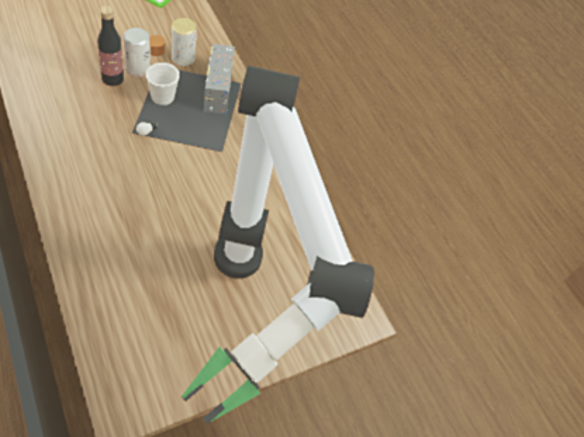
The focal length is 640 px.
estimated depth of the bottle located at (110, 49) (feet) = 5.1
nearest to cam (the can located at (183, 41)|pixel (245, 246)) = pixel (245, 246)
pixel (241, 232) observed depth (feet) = 4.2
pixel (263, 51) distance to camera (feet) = 9.1
